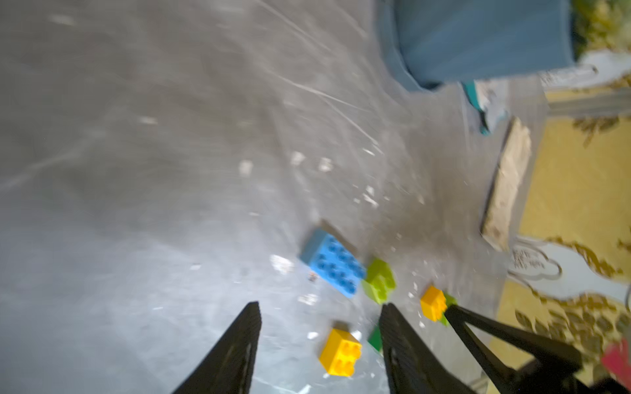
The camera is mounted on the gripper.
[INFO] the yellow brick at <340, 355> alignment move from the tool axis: Right by 23 mm, then down by 142 mm
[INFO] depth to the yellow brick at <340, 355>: 215 mm
